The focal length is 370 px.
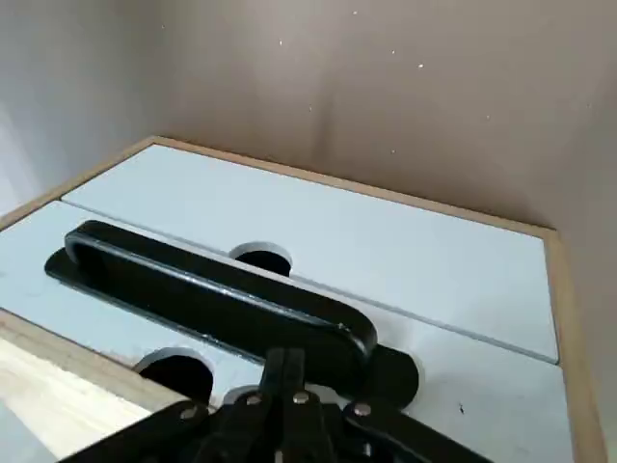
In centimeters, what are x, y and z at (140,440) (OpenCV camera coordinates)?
(-4.2, 5.1, 9.1)

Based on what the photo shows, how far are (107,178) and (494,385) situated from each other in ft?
0.947

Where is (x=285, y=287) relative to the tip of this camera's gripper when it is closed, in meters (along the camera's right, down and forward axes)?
(-0.002, -0.031, 0.007)

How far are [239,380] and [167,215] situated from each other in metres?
0.136

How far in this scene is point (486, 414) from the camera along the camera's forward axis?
0.499 ft

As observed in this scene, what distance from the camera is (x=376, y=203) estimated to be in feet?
0.892

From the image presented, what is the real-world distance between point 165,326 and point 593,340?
12.53 inches

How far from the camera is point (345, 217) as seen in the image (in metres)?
0.257

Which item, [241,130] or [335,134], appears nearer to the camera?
[335,134]

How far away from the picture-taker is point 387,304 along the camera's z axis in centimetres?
19.8

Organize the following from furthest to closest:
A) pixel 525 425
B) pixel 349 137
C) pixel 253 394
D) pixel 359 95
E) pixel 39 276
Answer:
pixel 349 137 → pixel 359 95 → pixel 39 276 → pixel 525 425 → pixel 253 394

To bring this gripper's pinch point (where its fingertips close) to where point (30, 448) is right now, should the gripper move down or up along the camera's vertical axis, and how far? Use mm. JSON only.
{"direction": "down", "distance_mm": 100}

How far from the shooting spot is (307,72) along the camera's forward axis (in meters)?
0.260

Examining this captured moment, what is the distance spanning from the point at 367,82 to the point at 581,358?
198 mm

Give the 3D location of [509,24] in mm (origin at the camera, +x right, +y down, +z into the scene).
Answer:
(109, -114, 202)

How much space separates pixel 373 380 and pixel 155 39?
0.293m

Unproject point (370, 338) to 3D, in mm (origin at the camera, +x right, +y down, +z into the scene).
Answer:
(24, 42, 150)

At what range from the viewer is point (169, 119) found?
33.2 centimetres

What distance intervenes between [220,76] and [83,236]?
16.5cm

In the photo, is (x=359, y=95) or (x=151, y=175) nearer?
(x=359, y=95)

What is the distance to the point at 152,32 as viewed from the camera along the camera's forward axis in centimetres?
28.9

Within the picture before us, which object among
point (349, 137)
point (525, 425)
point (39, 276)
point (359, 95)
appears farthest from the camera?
point (349, 137)

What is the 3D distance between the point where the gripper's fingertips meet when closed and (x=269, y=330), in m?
0.017

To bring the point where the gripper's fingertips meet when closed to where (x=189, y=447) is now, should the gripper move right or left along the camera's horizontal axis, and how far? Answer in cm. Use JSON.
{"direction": "left", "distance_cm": 2.3}

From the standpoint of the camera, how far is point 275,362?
5.30 inches

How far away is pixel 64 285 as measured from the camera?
0.202 meters
